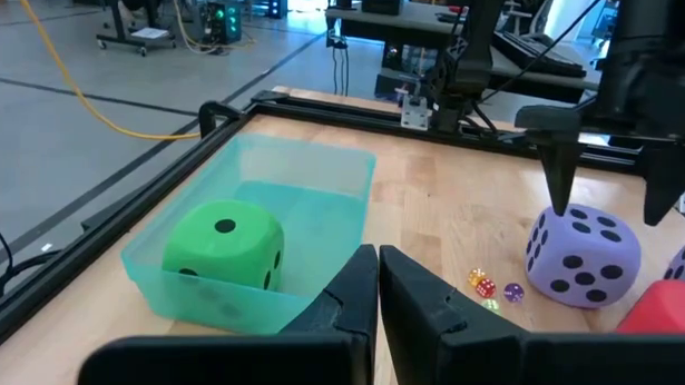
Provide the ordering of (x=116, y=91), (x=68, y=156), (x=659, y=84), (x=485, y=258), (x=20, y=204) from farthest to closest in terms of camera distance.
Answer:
(x=116, y=91), (x=68, y=156), (x=20, y=204), (x=485, y=258), (x=659, y=84)

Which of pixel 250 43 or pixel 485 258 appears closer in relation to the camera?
pixel 485 258

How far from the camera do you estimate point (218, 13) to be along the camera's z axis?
4.334 metres

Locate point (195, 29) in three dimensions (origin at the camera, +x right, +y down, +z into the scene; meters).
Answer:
(-1.777, -1.972, 4.341)

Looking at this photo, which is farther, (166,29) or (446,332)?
(166,29)

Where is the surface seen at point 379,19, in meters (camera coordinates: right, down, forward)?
(0.103, -0.486, 1.009)

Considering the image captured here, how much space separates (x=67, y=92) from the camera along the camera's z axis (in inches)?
109.46

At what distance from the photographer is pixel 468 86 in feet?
1.981

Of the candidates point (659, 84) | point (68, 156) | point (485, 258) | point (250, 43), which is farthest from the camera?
point (250, 43)

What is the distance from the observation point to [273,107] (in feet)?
2.274

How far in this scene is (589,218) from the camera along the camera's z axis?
0.355 metres

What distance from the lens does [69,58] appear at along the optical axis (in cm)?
346.9

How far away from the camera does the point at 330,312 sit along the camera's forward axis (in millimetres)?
66

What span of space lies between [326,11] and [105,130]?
77.80 inches

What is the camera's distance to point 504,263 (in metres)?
0.407

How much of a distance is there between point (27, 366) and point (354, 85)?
327.9 cm

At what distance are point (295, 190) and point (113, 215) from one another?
0.691ft

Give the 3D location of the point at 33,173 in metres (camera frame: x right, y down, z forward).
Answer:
(-1.606, -0.101, 1.862)

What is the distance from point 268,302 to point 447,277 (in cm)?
20.4

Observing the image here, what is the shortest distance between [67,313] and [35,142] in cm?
243.5

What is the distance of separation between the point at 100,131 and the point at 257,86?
4.568 ft

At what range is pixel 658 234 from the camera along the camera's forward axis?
486 millimetres

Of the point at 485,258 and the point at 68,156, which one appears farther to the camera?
the point at 68,156
